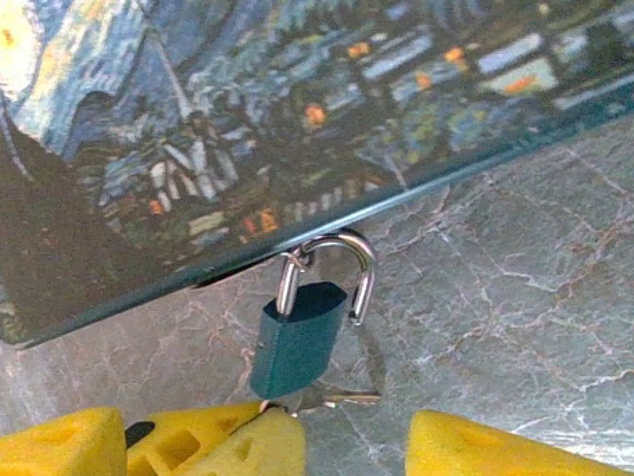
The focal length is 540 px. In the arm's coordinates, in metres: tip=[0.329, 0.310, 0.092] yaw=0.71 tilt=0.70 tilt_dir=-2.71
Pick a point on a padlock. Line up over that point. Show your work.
Padlock: at (298, 336)
Spot straight below the gripper: (435, 304)
Offset right in the picture ≈ -0.016 m
Offset up in the picture ≈ 0.001 m
Picture right, in the arm's axes = (cos(yaw), sin(yaw)) = (cos(0.71), sin(0.71)) = (0.758, 0.652)
Picture up, in the arm's axes = (-sin(yaw), cos(yaw)) = (-0.652, 0.758)
Move = offset right · picture right + offset up · picture up = -0.016 · (0.758, 0.652) + 0.001 · (-0.652, 0.758) = (-0.013, -0.010) m
Goal = tip + move = (0.329, 0.310) + (-0.013, -0.010) = (0.316, 0.300) m
Distance to move = √((-0.013)² + (-0.010)²) = 0.016 m
Lined up to begin with (within 0.02 m)? 0.016 < 0.02, so yes
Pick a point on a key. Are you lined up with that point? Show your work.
Key: at (351, 393)
Spot straight below the gripper: (435, 304)
Offset right in the picture ≈ -0.024 m
Offset up in the picture ≈ -0.037 m
Picture right, in the arm's axes = (cos(yaw), sin(yaw)) = (cos(0.71), sin(0.71)) = (0.758, 0.652)
Picture up, in the arm's axes = (-sin(yaw), cos(yaw)) = (-0.652, 0.758)
Move = offset right · picture right + offset up · picture up = -0.024 · (0.758, 0.652) + (-0.037) · (-0.652, 0.758) = (0.006, -0.044) m
Goal = tip + move = (0.329, 0.310) + (0.006, -0.044) = (0.335, 0.266) m
Distance to move = √(0.006² + (-0.044)²) = 0.044 m
Lined up (within 0.02 m)? 0.044 ≥ 0.02, so no
